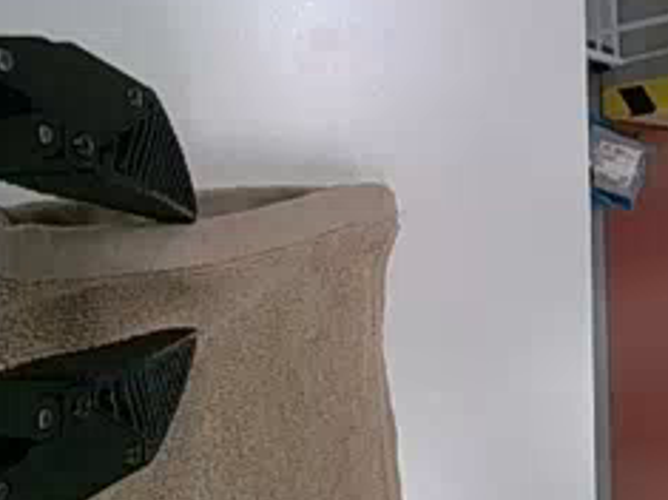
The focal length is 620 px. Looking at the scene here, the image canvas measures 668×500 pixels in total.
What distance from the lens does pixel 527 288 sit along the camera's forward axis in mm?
380

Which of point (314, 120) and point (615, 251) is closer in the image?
point (314, 120)

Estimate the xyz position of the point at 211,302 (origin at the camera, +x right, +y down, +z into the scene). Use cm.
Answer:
(-4.4, 2.0, 23.2)

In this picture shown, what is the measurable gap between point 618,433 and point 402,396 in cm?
217.4

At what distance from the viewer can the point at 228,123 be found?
0.253 meters

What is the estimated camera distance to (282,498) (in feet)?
0.837

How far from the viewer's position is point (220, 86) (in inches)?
9.84

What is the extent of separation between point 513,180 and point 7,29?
26.7 centimetres

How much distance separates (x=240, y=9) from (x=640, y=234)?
232.9 centimetres

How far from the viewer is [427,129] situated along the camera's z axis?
32.3 centimetres

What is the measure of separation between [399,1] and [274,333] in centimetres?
17.7

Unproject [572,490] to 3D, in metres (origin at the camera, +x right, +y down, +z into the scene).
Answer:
(0.170, 0.171, 0.414)

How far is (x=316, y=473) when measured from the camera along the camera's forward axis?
0.870ft

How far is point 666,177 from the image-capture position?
2383 millimetres

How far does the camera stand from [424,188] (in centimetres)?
32.3

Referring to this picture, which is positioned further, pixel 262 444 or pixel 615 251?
pixel 615 251
